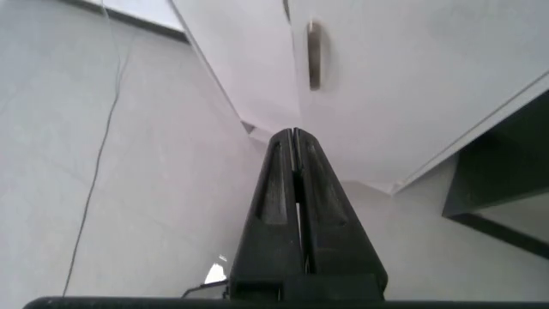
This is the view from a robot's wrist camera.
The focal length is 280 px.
Operator: hey which is further back, the surface at (159, 218) or the surface at (477, 290)
Robot: surface at (159, 218)
Operator: Distance, the surface at (477, 290) to the surface at (79, 216) in centimetres? Number only.
Robot: 140.2
Operator: Taking the surface at (165, 271) as the closer one, how much farther is the surface at (136, 86) in centimetres? Number only.
Robot: 20.1
Operator: camera to the surface at (34, 209) distance pls
Use centimetres. Number only.
Robot: 117.3
Operator: How far away from the viewer does the surface at (79, 216) sit in centimetres? Number only.
Robot: 113.3
Operator: the depth at the surface at (121, 120) in centimetres? Number only.
Robot: 119.3
